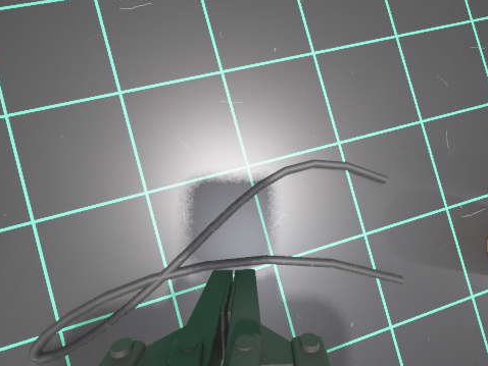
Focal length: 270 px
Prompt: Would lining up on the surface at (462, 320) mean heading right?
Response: Yes

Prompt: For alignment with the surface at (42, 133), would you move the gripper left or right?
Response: left

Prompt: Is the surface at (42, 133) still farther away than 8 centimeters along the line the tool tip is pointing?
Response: No

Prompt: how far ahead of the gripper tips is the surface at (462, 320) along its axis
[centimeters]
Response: 4.7

